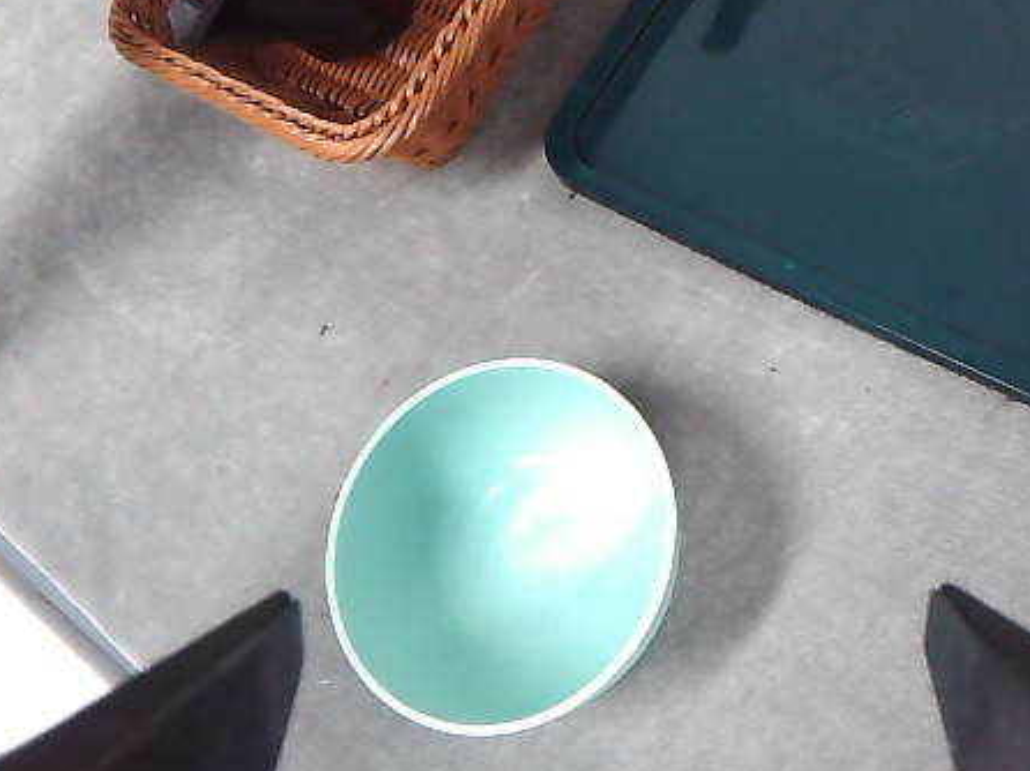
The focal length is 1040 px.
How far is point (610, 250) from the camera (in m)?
0.42
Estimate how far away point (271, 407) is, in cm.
44.5
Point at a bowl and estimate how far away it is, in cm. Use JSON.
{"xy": [499, 562], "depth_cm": 38.4}
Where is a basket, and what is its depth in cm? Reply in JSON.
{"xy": [407, 100], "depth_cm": 39.9}
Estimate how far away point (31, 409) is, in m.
0.49
